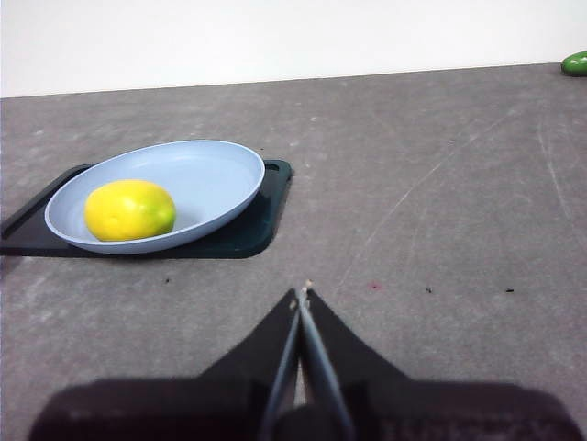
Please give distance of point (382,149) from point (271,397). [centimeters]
roughly 42.9 cm
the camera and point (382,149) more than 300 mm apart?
yes
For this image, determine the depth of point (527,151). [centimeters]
roughly 43.8 cm
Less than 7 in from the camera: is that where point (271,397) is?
yes
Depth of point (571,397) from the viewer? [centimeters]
roughly 21.5 cm
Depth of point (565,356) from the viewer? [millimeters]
roughly 236 mm
